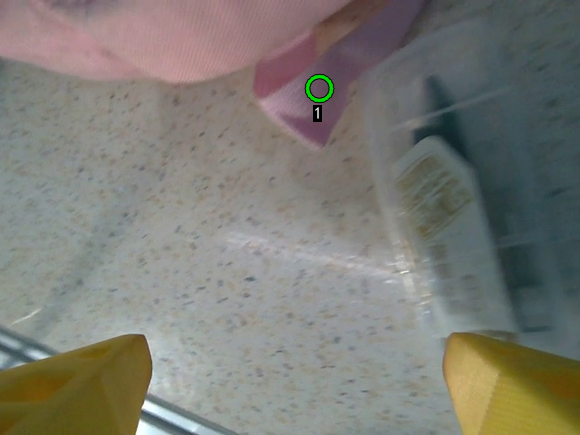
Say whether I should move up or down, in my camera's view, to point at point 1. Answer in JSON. {"result": "up"}
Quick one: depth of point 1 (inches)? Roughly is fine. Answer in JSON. {"result_in": 5}
